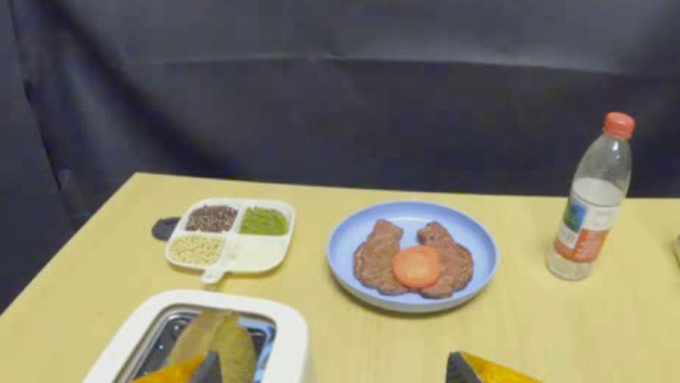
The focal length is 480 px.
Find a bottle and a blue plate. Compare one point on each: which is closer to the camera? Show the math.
Bottle: pixel (602, 178), depth ≈ 46.4 cm
Blue plate: pixel (405, 215), depth ≈ 65.5 cm
Comparison: 46.4 < 65.5
Closer to the camera: bottle
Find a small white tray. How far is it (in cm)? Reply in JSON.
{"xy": [253, 252], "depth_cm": 58.4}
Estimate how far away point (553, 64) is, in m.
0.74
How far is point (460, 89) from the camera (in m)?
0.78
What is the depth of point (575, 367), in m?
0.40
